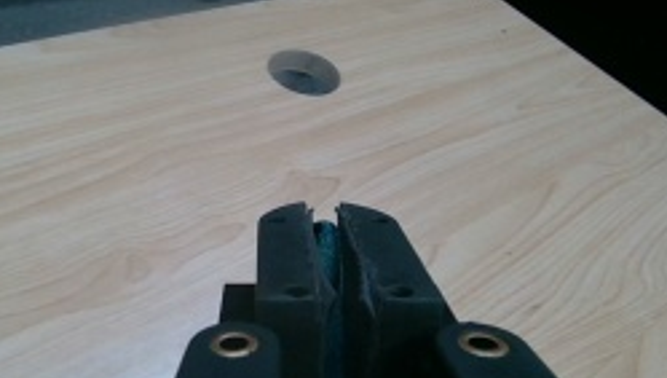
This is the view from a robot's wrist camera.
how about the surface at (1, 312), is it farther than 10 centimeters from the camera -> Yes.
how about the surface at (510, 186), is it farther than 20 centimeters from the camera -> Yes.
how about the surface at (60, 89), is it farther than 67 centimeters from the camera -> No.
